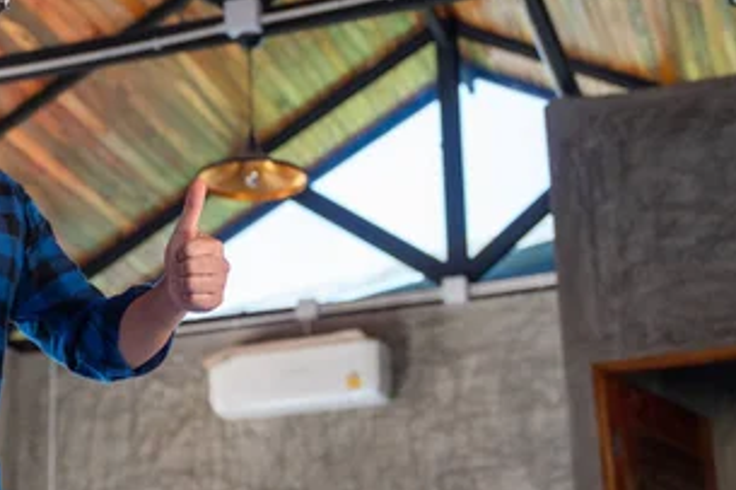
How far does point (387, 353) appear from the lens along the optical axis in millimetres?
9223

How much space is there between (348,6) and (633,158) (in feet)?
4.37

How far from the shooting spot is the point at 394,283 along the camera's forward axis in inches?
375

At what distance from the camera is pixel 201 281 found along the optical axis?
1.42 m

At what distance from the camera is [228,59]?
915 centimetres

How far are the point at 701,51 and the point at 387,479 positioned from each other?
9.61 ft

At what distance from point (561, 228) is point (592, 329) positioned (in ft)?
1.53

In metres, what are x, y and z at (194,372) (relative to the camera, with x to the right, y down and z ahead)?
(-1.08, 0.79, 9.80)

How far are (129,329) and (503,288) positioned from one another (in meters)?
7.76

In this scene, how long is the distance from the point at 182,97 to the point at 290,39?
736mm

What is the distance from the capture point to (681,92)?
6616mm

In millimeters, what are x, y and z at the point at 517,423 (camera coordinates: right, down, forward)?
(837, 1002, 8938)

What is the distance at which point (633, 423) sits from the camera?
6430 mm

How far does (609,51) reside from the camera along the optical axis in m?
8.81

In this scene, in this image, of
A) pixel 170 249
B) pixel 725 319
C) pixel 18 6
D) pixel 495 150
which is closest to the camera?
pixel 170 249

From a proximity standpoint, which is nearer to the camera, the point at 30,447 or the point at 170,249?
the point at 170,249

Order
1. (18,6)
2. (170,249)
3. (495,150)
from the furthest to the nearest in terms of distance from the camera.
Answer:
(495,150)
(18,6)
(170,249)

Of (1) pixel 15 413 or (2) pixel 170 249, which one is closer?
(2) pixel 170 249

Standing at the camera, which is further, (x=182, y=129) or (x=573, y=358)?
(x=182, y=129)

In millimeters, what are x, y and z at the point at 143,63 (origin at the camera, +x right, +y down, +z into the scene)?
(-1268, -1024, 8934)

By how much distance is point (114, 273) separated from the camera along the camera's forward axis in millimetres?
10144

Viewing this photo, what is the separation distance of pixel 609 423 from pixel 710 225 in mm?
889

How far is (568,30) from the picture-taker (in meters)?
8.79
